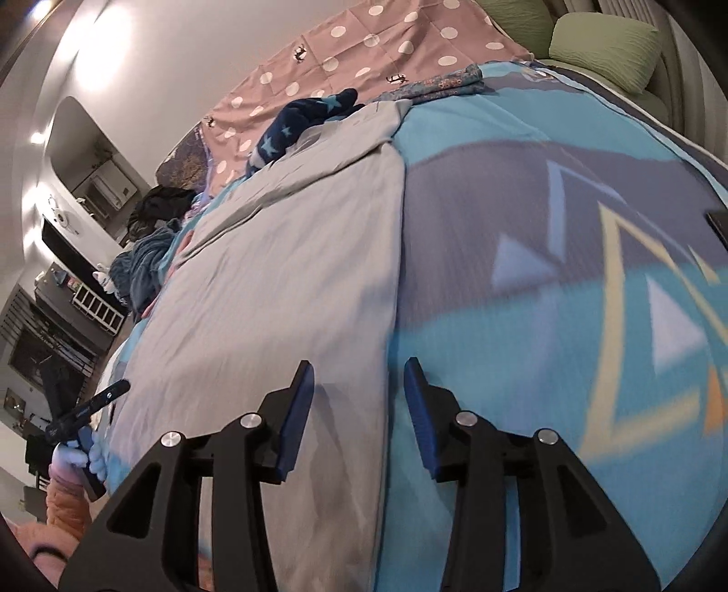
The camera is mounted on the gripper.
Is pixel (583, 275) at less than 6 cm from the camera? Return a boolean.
false
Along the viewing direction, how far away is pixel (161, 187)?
116.7 cm
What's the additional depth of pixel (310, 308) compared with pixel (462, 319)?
4.5 cm
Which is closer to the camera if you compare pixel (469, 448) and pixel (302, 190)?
pixel (469, 448)
